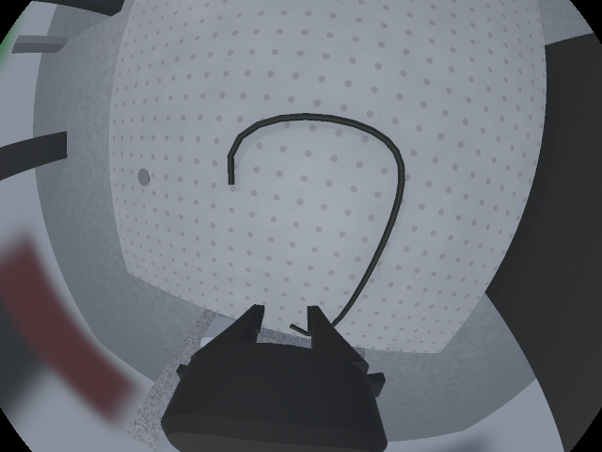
- range to the coin at x=143, y=177: 226 millimeters
- pixel x=425, y=128 observed depth: 162 millimeters
- camera range to pixel x=277, y=148: 192 millimeters
- pixel x=378, y=262 distance from lens: 219 millimeters
- pixel x=393, y=303 depth value: 237 millimeters
- straight-line distance pixel x=393, y=303 to the coin at x=143, y=177: 352 millimeters
- pixel x=119, y=125 camera depth: 205 millimeters
- est. distance pixel x=378, y=262 to pixel x=277, y=148: 154 millimeters
